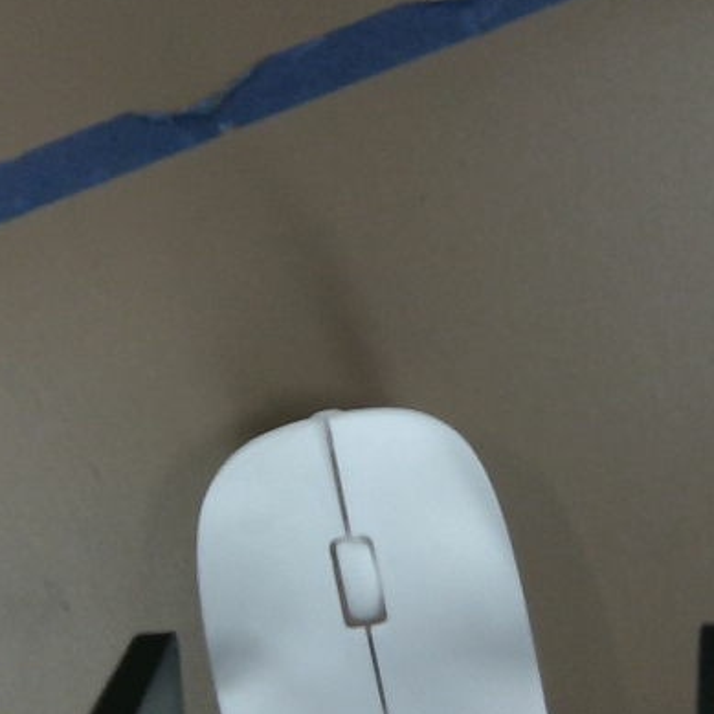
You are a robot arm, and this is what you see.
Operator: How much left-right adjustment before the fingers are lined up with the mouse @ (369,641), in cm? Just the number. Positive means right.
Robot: -1.2
